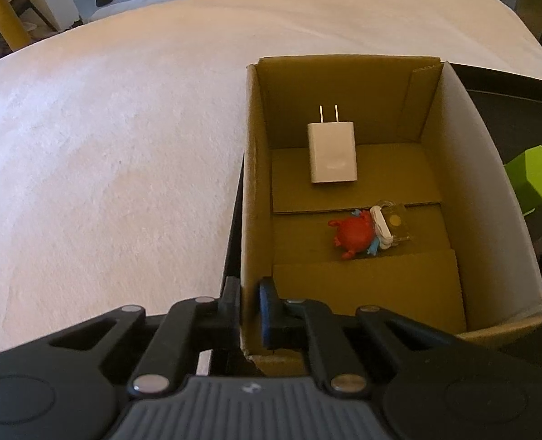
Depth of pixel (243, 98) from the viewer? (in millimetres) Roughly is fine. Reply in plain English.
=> That's 356 mm.
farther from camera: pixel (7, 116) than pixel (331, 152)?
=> Yes.
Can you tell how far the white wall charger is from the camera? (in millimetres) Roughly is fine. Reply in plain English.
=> Approximately 250 mm.
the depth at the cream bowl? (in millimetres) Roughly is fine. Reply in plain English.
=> There isn't a cream bowl in this view.
